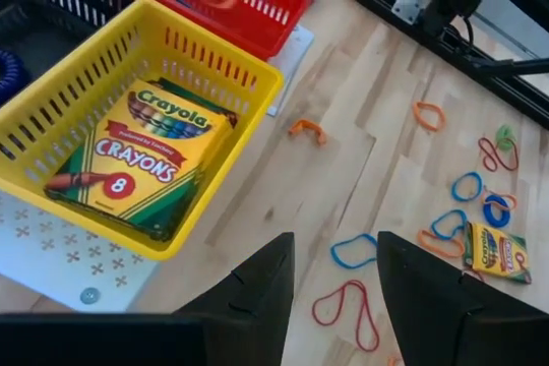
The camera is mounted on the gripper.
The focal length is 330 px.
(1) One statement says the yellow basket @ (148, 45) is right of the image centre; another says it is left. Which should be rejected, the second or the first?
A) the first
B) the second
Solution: A
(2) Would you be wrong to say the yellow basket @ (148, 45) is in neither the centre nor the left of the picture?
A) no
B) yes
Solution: B
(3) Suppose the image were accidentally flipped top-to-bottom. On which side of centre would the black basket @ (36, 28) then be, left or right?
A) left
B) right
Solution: A
